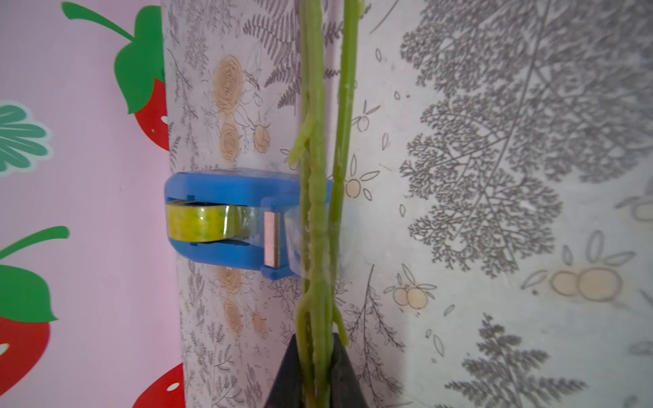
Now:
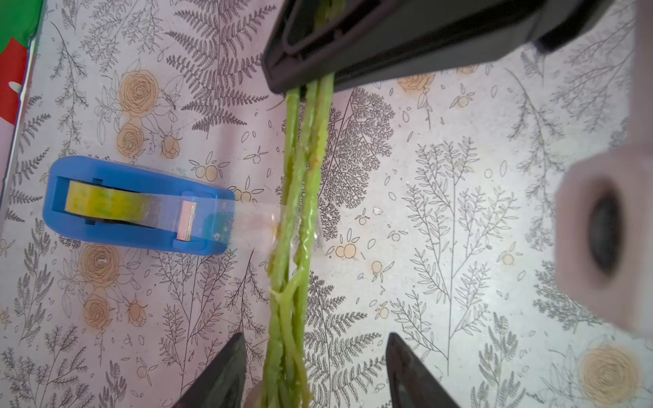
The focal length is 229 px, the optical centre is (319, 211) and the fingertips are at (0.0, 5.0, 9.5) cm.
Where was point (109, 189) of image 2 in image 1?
[201, 207]
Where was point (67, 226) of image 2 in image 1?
[182, 247]
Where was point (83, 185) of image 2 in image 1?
[177, 208]
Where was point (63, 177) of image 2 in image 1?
[171, 198]
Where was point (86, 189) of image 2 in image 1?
[181, 212]
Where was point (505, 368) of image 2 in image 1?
out of view
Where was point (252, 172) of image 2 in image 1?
[358, 147]
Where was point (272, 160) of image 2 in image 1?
[389, 119]
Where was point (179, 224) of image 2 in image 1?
[264, 244]
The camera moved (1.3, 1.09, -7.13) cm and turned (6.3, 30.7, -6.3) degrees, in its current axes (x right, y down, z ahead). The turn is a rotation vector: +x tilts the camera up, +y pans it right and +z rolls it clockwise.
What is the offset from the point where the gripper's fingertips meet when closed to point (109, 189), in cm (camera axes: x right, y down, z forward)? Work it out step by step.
Match in image 1: (201, 207)
Lens distortion: small
Without the rotation = (201, 207) rotated by (-6.3, -30.7, 6.3) degrees = (-46, 207)
Parallax in x = -46 - 109 = -155 px
Pixels from centre = -46 - 319 = -365 px
Depth = (focal length * move right - pixels from centre * move ahead) / parallax = (229 * 1.3 - (-365) * (-7.13)) / (-155) = (297.7 - 2602.45) / (-155) = -2304.75 / (-155) = 14.9 cm
Right of the camera = (x - centre x) * depth / focal length = (109 - 319) * 14.9 / 229 = -13.7 cm
Down from the camera = (y - centre y) * depth / focal length = (189 - 211) * 14.9 / 229 = -1.4 cm
Offset = (right, down, depth) - fingertips = (-13.7, -1.4, 14.9) - (0.0, 5.0, 9.5) = (-13.7, -6.4, 5.4) cm
Between the fingers? no
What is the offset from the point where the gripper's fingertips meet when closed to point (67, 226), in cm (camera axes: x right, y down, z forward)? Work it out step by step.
Match in image 1: (182, 247)
Lens distortion: small
Without the rotation = (182, 247) rotated by (-6.3, -30.7, 6.3) degrees = (-127, 276)
Parallax in x = -127 - 67 = -194 px
Pixels from centre = -127 - 319 = -446 px
Depth = (focal length * move right - pixels from centre * move ahead) / parallax = (229 * 1.3 - (-446) * (-7.13)) / (-194) = (297.7 - 3179.98) / (-194) = -2882.28 / (-194) = 14.9 cm
Right of the camera = (x - centre x) * depth / focal length = (67 - 319) * 14.9 / 229 = -16.4 cm
Down from the camera = (y - centre y) * depth / focal length = (226 - 211) * 14.9 / 229 = 1.0 cm
Offset = (right, down, depth) - fingertips = (-16.4, 1.0, 14.9) - (0.0, 5.0, 9.5) = (-16.4, -4.0, 5.4) cm
Between the fingers? no
